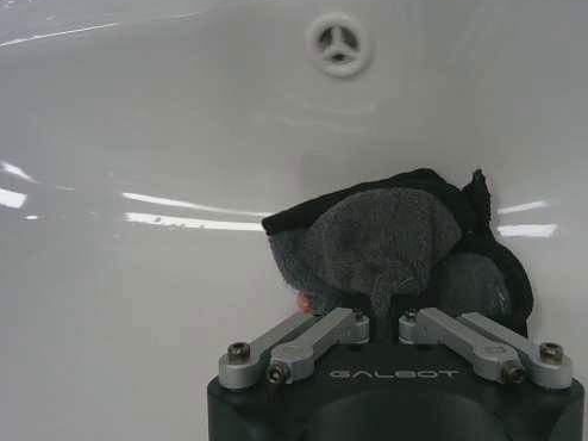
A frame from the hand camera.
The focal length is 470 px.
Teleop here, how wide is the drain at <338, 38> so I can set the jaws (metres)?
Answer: Approximately 0.027 metres.
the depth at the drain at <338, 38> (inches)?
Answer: Approximately 7.9 inches.
